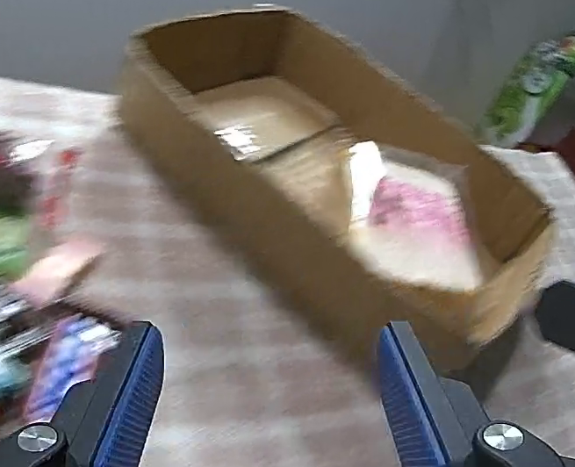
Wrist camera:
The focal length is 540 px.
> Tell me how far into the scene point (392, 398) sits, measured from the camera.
0.107 m
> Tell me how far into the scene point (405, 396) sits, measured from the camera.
0.098 m
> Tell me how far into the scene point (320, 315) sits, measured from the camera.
0.278 m
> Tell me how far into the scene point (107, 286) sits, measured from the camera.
0.252 m
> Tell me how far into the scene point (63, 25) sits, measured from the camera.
0.670 m
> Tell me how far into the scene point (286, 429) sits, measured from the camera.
0.235 m
